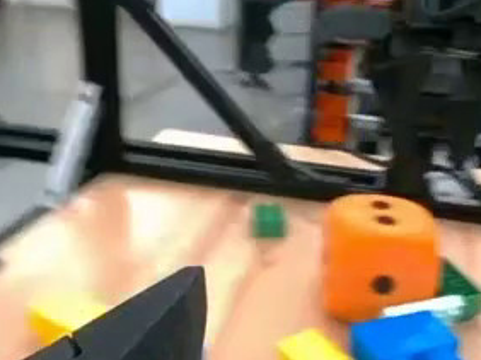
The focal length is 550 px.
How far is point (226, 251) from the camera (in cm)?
51.5
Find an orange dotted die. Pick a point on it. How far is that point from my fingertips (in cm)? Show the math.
Where the fingertips would meet: pixel (352, 285), depth ≈ 10.9 cm
Orange dotted die: pixel (382, 241), depth ≈ 39.6 cm
Forward = object depth − fingertip depth = 39.6 − 10.9 = 28.7 cm
Right of the fingertips ≈ 4.9 cm
Down from the fingertips ≈ 1.7 cm
Distance = √(forward² + right² + down²) = √(28.7² + 4.9² + 1.7²) = 29.2 cm
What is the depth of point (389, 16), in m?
0.366
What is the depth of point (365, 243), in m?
0.398
